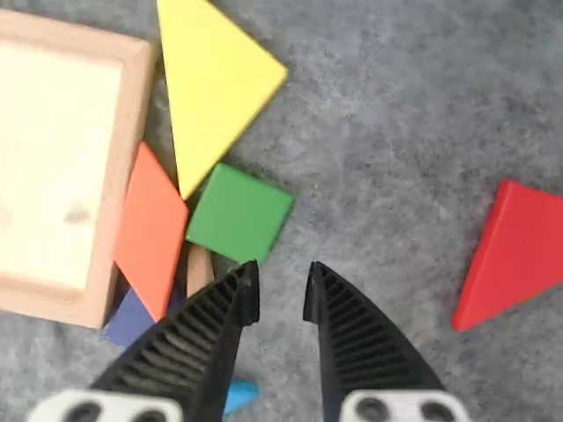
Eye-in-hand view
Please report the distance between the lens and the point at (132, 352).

About 3.4 in.

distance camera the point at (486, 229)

About 6.8 in.

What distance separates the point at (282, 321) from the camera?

About 7.2 in.

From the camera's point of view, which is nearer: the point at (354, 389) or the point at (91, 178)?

The point at (354, 389).

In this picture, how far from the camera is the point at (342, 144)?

About 6.8 in.

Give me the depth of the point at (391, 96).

About 6.7 in.

